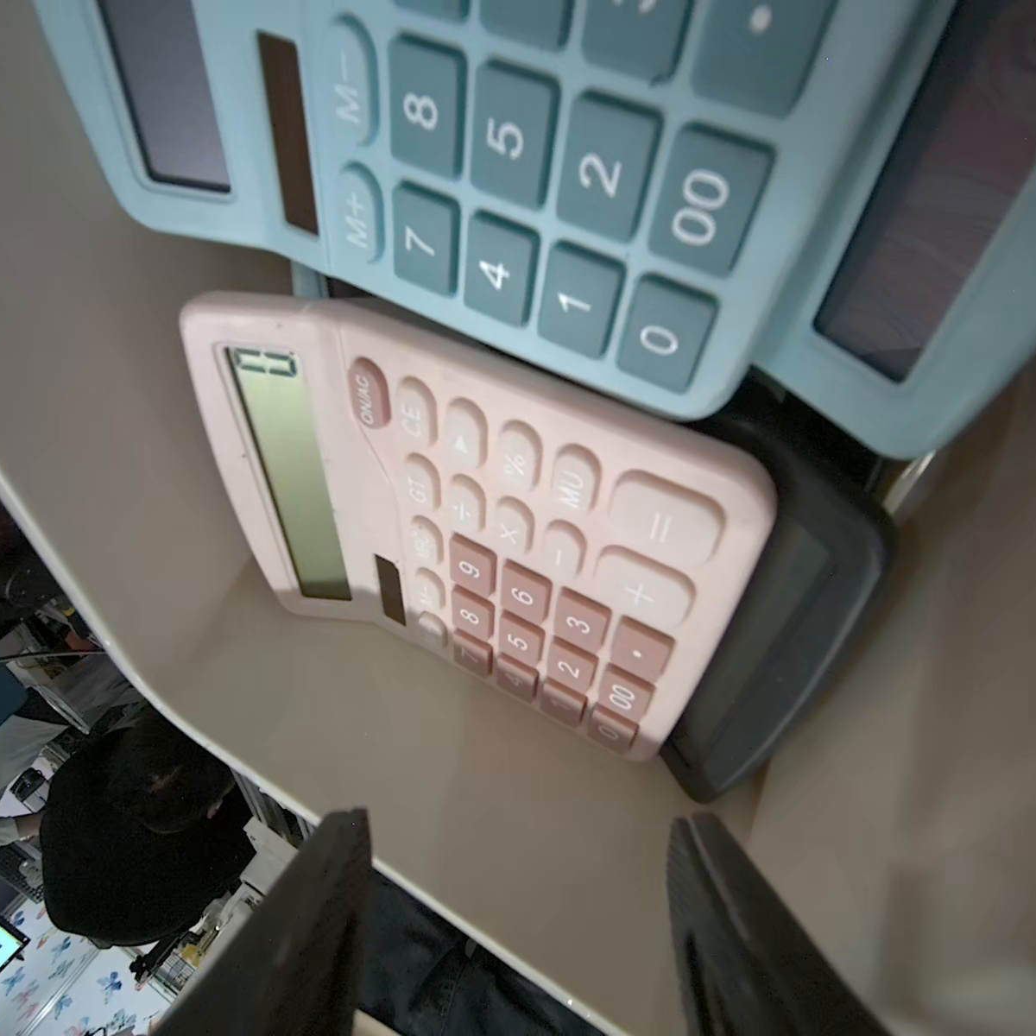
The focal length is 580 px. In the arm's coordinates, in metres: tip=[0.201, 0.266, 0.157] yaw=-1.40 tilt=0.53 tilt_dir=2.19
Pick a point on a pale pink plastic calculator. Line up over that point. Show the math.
Pale pink plastic calculator: at (474, 539)
Spot straight below the gripper: (659, 588)
Offset right in the picture ≈ -0.052 m
Offset up in the picture ≈ -0.006 m (measured in the arm's xy plane; from this camera angle, the point appears above the landing spot)
Picture right, in the arm's axes = (cos(yaw), sin(yaw)) = (cos(-1.40), sin(-1.40)) = (0.170, -0.985)
Picture up, in the arm's axes = (-sin(yaw), cos(yaw)) = (0.985, 0.170)
Move = offset right × picture right + offset up × picture up = -0.052 × (0.170, -0.985) + (-0.006) × (0.985, 0.170) = (-0.015, 0.050) m
Target = tip + move = (0.201, 0.266) + (-0.015, 0.050) = (0.186, 0.316) m
Length of the move = √((-0.015)² + 0.050²) = 0.052 m
Already lined up (within 0.02 m)? 0.052 ≥ 0.02, so no
